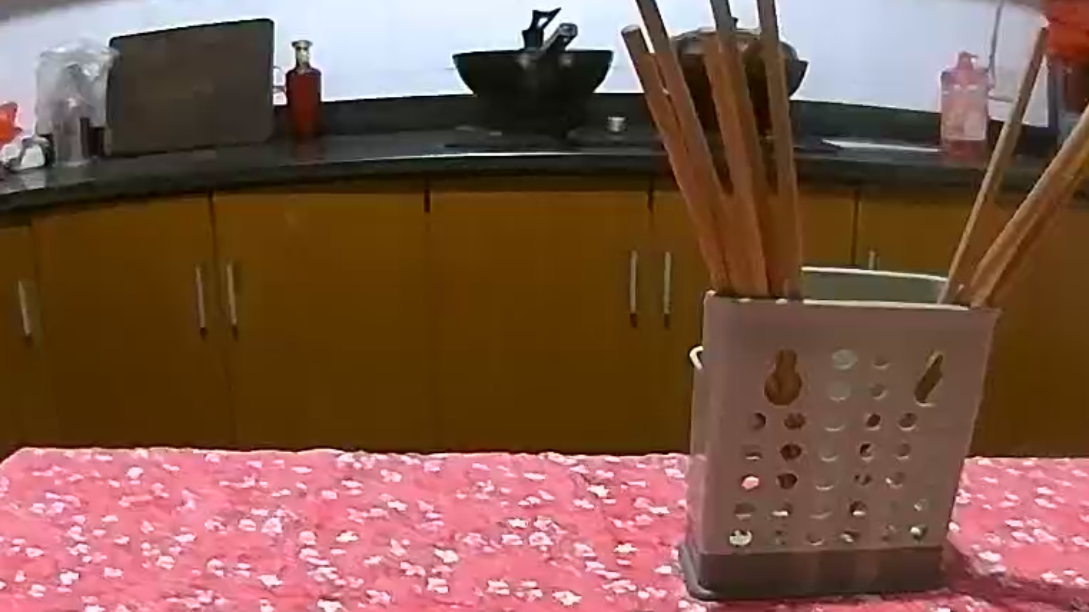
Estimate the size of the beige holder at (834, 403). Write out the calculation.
Physical span ≈ 15.7 cm
Edges: (830, 594), (849, 268)
Span in pixels = √((849 − 830)² + (594 − 268)²) = 327 px
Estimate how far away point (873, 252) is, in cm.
150.8
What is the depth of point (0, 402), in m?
1.535
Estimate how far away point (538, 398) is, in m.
1.580
